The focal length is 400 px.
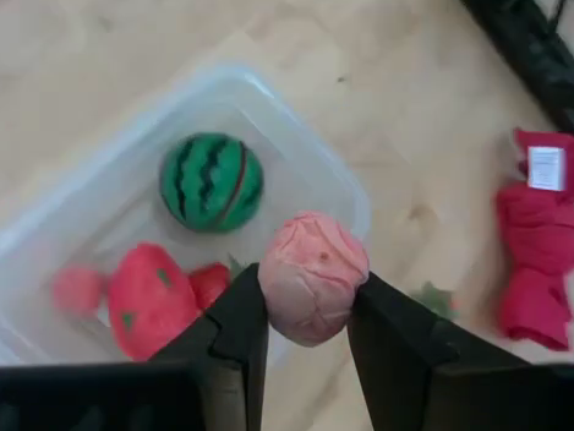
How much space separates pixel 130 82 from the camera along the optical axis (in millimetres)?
262

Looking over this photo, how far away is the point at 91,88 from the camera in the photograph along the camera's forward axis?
25.2 cm

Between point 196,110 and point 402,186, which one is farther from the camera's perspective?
point 402,186

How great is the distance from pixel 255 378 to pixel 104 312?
0.633 ft

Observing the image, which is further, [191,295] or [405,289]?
[405,289]

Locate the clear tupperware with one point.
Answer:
(5, 269)

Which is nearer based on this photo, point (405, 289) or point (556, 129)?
point (405, 289)

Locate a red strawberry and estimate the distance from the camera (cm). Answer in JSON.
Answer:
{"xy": [148, 299], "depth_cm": 20.0}

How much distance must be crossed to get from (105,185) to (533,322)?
33.1cm

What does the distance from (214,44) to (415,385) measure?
0.931ft

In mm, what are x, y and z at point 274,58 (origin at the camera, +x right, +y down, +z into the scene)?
(-10, -123, 310)

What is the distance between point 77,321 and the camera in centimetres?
22.7

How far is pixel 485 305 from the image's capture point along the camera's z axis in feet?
1.166

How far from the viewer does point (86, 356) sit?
226 mm

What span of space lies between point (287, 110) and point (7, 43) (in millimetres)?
179

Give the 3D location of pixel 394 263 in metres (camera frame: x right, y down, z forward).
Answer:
(0.087, 0.039, 0.323)

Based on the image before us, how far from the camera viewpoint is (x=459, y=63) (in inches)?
15.54

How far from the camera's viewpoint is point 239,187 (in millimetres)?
217

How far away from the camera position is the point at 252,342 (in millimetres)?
67

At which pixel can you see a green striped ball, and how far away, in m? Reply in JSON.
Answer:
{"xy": [209, 179], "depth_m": 0.211}
